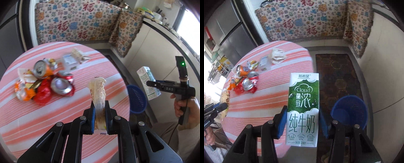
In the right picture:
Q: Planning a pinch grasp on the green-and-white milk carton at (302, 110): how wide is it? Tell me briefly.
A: About 0.046 metres.
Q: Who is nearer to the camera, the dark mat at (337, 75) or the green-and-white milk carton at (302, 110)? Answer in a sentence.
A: The green-and-white milk carton is closer to the camera.
